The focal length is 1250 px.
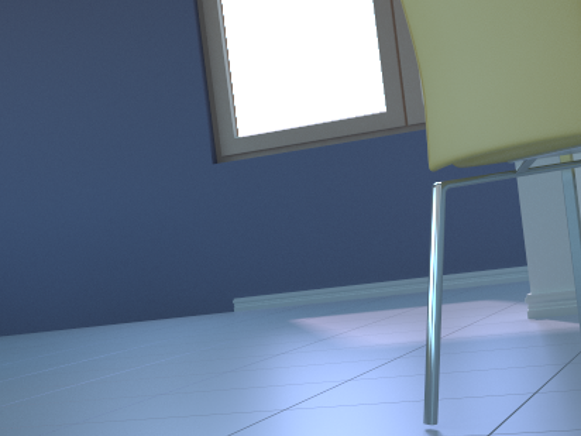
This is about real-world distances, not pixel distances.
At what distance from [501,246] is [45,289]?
2.30m

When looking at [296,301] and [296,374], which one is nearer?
[296,374]

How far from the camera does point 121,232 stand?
6.18 meters

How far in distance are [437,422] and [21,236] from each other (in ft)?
16.2

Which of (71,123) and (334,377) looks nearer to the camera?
(334,377)

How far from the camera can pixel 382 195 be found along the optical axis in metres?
5.74

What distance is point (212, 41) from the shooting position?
6051 millimetres

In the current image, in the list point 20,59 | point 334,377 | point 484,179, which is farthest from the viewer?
point 20,59

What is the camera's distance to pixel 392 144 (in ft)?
18.8

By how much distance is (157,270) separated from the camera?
241 inches

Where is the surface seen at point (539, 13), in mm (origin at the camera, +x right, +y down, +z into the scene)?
(262, -217, 1395)

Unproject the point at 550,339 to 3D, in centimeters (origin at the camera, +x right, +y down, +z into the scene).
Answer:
(54, 26, 269)

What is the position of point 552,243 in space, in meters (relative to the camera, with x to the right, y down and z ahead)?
(0.67, 0.07, 3.33)

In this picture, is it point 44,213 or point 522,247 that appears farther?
point 44,213

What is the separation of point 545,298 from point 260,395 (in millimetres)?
1292

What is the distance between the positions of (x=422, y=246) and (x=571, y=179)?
3791 mm

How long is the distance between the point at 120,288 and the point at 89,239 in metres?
0.30

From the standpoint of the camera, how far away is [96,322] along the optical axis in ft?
20.5

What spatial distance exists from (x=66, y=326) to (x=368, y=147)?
1.80 m

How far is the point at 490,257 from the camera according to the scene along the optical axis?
18.3 feet

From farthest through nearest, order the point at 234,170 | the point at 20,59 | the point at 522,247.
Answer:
1. the point at 20,59
2. the point at 234,170
3. the point at 522,247

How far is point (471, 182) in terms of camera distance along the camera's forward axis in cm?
167

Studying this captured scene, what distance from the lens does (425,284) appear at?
18.6 feet
